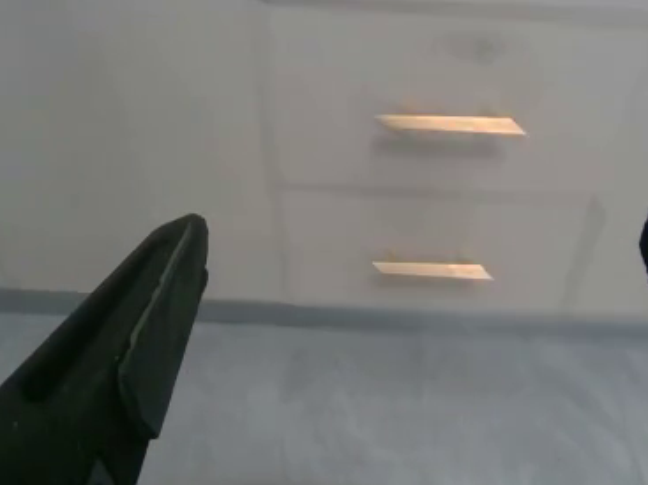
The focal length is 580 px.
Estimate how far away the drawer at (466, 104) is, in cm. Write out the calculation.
Physical span ≈ 39.7 cm
Opposite edges: (270, 94), (621, 112)
Span in the image = sqrt((621 - 270)^2 + (112 - 94)^2) = 351 px
Depth = focal length * physical span / span in the image = 580 * 39.7 / 351 = 65.6 cm
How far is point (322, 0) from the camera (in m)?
0.570
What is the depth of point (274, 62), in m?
0.613
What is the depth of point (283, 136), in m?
0.674
